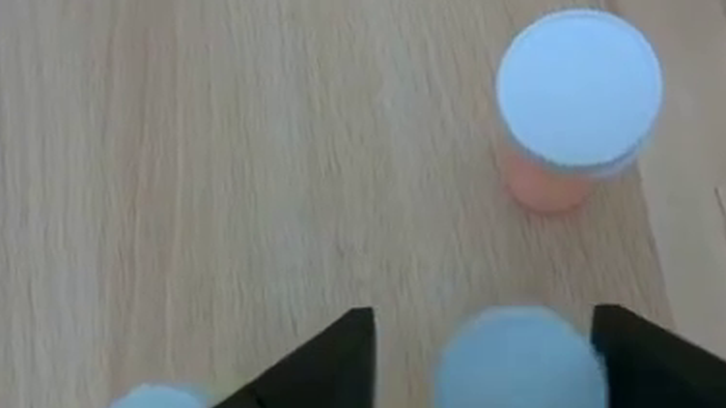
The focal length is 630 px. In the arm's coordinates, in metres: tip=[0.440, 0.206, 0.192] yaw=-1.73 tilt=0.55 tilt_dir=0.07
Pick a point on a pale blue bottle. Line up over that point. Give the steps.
Pale blue bottle: at (520, 395)
Spot straight below the gripper: (482, 336)
Offset right in the picture: about 0.007 m
Offset up in the picture: about -0.009 m
Picture right, in the arm's axes = (cos(yaw), sin(yaw)) = (cos(-1.73), sin(-1.73)) = (-0.159, -0.987)
Picture up, in the arm's axes = (-sin(yaw), cos(yaw)) = (0.987, -0.159)
Move = offset right * picture right + offset up * picture up = 0.007 * (-0.159, -0.987) + (-0.009) * (0.987, -0.159) = (-0.010, -0.005) m
Target = tip + move = (0.440, 0.206) + (-0.010, -0.005) = (0.430, 0.201) m
Length of the move = sqrt((-0.010)^2 + (-0.005)^2) = 0.011 m
Lined up before the move (within 0.02 m)? 0.011 < 0.02, so yes
